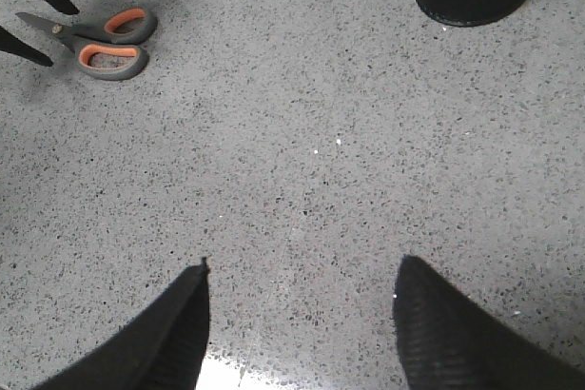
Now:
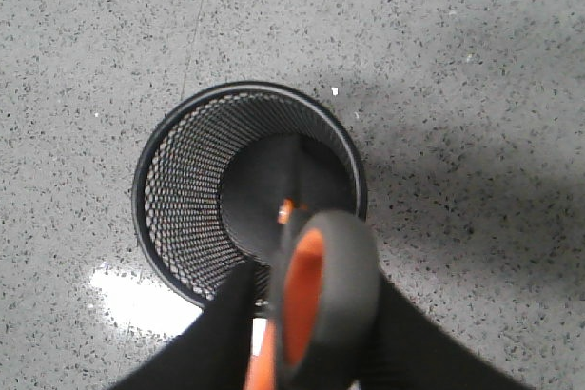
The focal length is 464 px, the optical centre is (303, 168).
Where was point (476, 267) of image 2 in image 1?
out of view
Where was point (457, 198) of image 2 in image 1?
out of view
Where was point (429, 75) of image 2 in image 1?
out of view
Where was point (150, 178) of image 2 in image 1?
out of view
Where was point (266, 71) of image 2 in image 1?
out of view
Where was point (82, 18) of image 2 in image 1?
out of view
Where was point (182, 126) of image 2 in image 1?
out of view
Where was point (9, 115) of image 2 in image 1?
out of view
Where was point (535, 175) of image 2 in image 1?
out of view
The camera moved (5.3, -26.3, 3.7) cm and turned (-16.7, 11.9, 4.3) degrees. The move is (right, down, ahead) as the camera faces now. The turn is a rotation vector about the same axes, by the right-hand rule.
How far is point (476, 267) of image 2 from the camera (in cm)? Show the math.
In image 1: out of view, so can't triangulate
Depth ≈ 25.2 cm
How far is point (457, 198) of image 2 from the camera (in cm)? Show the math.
In image 1: out of view, so can't triangulate
Depth ≈ 25.8 cm
